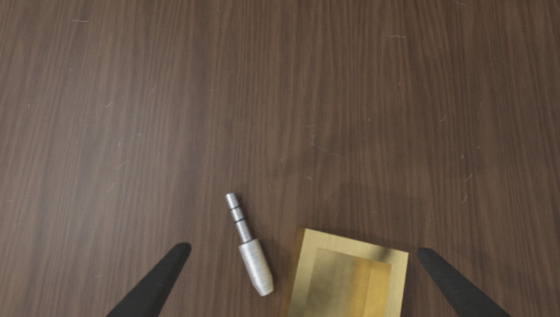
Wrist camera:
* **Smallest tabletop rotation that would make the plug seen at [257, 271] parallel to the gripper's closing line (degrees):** 66
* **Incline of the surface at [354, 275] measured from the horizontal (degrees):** 0
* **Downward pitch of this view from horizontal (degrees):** 78
